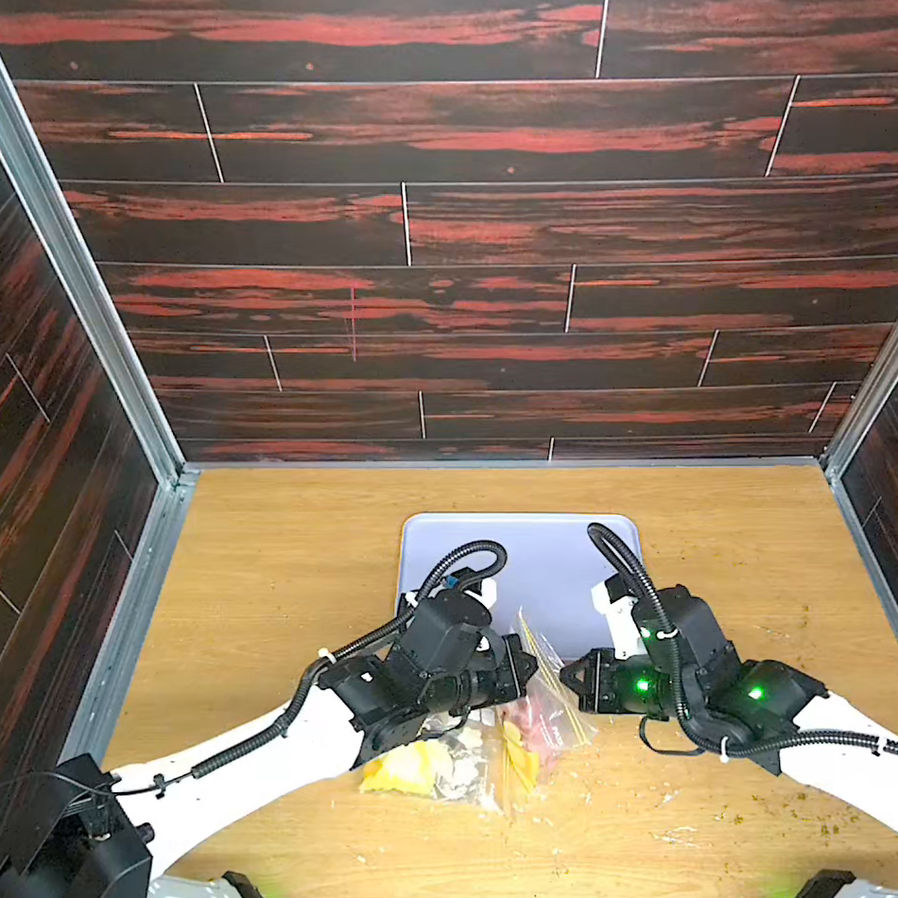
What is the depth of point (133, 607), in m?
1.083
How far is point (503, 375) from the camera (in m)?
1.089
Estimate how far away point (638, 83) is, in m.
0.774
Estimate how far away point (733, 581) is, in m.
1.069
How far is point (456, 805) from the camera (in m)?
0.846
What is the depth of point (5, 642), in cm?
83.1
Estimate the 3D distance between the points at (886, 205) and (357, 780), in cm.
99.0
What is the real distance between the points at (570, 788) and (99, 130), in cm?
97.7
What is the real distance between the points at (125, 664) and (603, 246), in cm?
88.9
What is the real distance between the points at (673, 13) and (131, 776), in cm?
87.1
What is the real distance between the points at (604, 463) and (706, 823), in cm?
62.1
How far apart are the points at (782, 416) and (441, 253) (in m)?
0.646
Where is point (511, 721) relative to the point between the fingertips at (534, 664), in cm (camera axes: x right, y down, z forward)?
-2.3, 7.6, 4.1
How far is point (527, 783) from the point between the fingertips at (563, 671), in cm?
16.5
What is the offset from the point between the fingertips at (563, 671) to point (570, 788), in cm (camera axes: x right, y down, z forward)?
1.7, 16.1, 6.7
